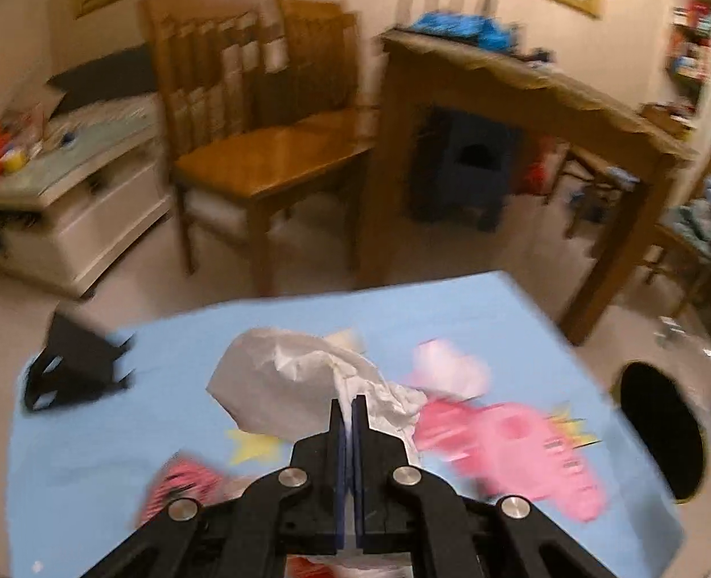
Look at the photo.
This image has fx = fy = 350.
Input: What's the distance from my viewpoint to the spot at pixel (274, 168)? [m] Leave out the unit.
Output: 0.750
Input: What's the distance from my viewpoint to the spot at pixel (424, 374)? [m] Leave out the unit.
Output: 0.319
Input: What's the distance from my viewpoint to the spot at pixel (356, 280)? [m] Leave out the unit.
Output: 1.075
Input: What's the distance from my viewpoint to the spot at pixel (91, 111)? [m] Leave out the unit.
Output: 1.699
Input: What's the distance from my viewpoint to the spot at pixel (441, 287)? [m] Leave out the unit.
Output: 0.418
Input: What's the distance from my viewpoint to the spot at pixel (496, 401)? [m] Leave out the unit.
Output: 0.304
